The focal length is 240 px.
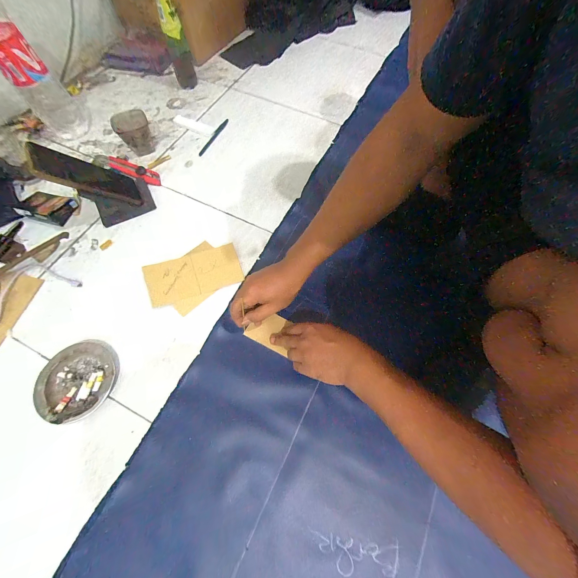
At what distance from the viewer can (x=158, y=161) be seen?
586mm

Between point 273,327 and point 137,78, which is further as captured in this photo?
point 137,78

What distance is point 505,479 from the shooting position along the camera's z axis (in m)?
0.188

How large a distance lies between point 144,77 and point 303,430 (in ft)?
3.358

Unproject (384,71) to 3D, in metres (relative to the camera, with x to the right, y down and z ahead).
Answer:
(0.295, -0.672, 0.755)

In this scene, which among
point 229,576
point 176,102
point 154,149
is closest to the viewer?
point 229,576

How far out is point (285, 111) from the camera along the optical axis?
2.248 feet

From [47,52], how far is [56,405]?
3.067 ft

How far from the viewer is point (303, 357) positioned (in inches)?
14.04

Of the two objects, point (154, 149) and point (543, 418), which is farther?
point (154, 149)

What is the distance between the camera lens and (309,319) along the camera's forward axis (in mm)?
379

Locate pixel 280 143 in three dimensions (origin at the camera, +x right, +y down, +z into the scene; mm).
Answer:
(-22, -376, 631)

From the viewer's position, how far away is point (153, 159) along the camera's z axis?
58.7cm

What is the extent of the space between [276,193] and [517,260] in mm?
458

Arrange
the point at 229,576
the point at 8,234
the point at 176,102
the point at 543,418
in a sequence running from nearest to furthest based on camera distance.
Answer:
the point at 543,418 → the point at 229,576 → the point at 8,234 → the point at 176,102

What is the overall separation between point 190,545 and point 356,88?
1083 millimetres

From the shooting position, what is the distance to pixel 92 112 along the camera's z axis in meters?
0.671

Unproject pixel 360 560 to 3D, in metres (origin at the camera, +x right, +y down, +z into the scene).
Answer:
(0.094, 0.359, 0.323)

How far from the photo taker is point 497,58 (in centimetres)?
20.3

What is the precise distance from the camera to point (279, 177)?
588 millimetres

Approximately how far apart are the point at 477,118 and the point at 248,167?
0.471 m

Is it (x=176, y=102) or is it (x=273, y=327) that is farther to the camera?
(x=176, y=102)

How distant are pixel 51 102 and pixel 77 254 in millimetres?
447
